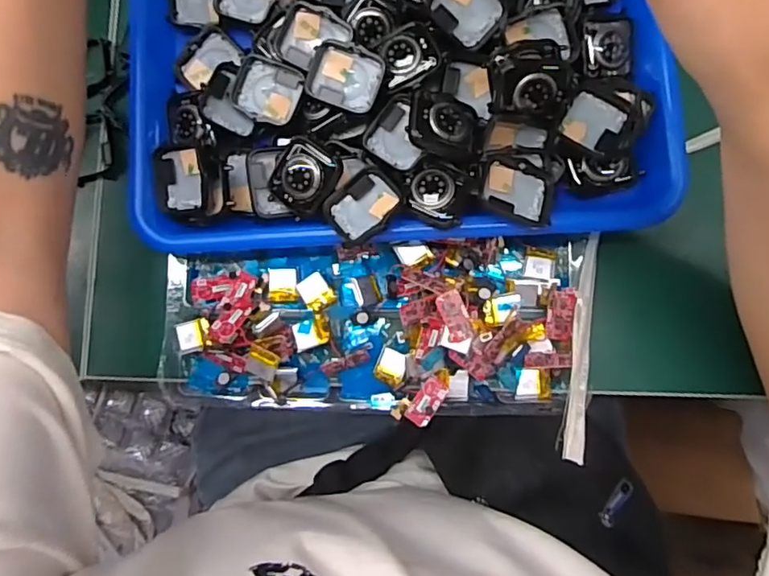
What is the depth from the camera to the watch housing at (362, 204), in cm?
31.8
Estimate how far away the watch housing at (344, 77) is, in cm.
32.5
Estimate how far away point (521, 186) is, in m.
0.32
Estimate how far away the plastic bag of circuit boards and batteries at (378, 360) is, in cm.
34.0
